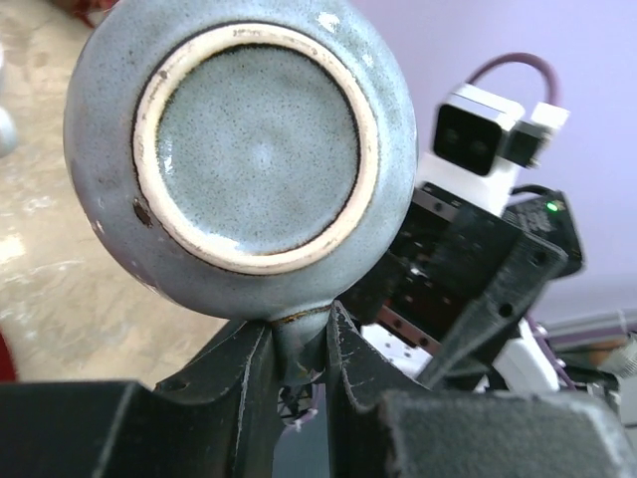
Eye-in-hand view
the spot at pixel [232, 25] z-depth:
7.6 centimetres.
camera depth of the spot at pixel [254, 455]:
7.0 centimetres.
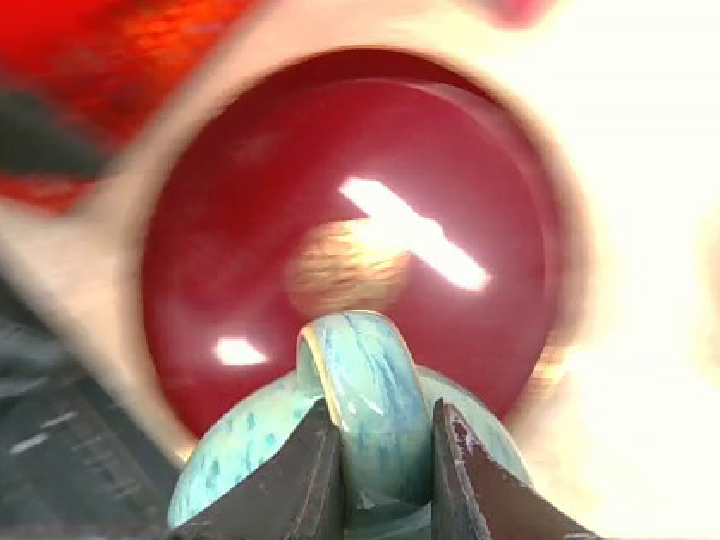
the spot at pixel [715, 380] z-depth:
36.9 centimetres.
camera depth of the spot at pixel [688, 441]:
36.5 centimetres.
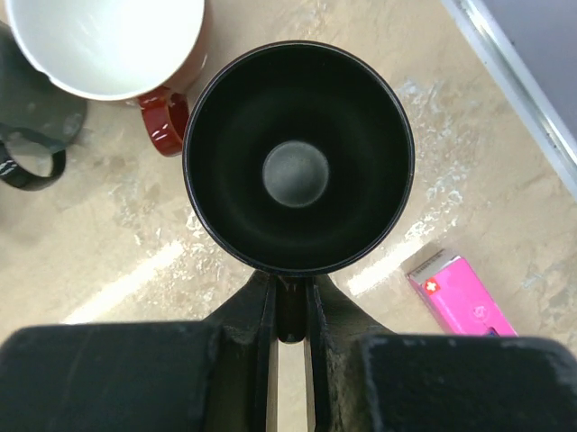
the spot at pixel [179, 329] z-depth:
3.4 centimetres.
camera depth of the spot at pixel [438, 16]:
27.2 centimetres.
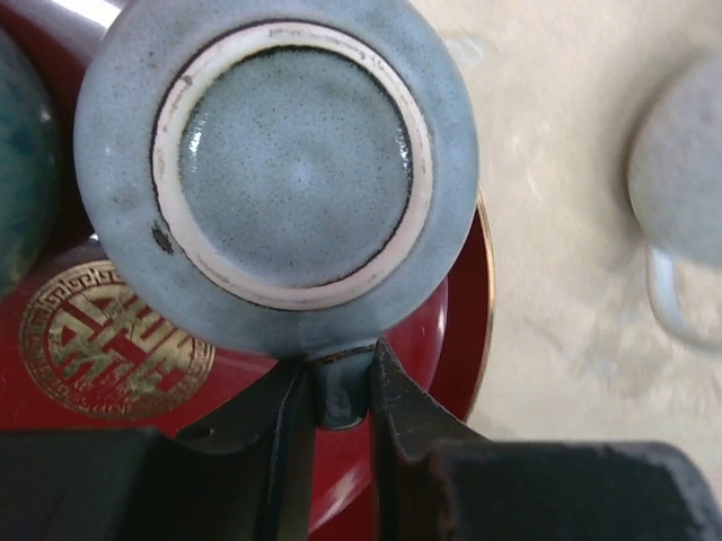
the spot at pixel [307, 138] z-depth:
7.8 centimetres.
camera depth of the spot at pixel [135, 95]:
7.5 centimetres.
